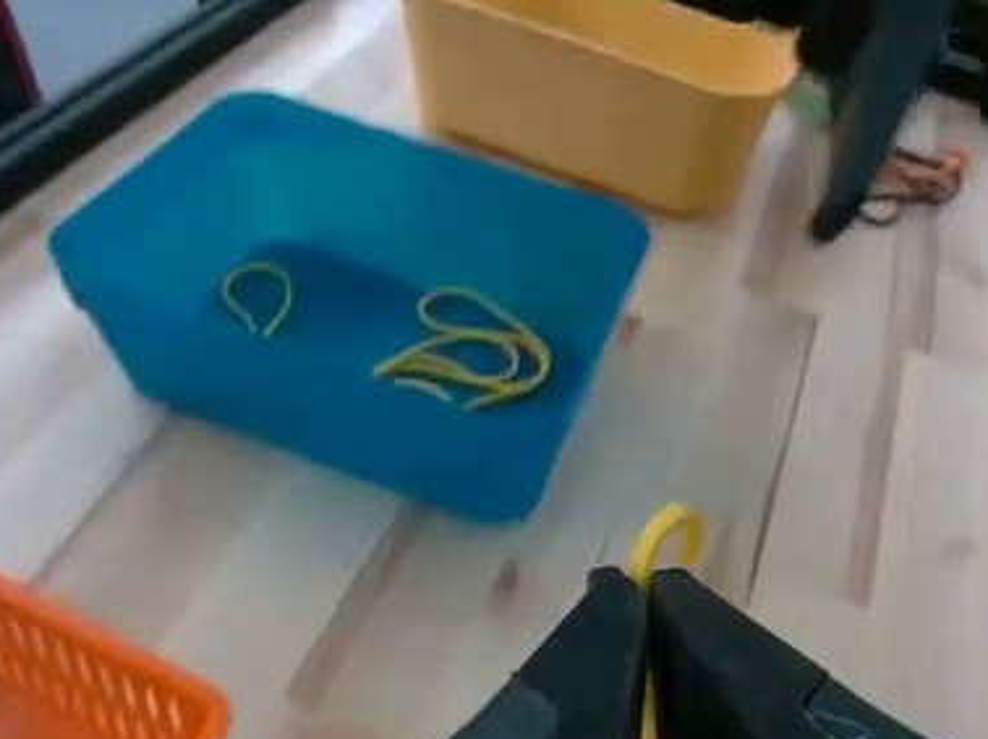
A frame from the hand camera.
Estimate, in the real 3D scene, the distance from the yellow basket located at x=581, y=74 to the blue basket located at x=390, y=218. About 0.117 metres apart.
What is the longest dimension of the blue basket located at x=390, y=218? 0.194 metres.
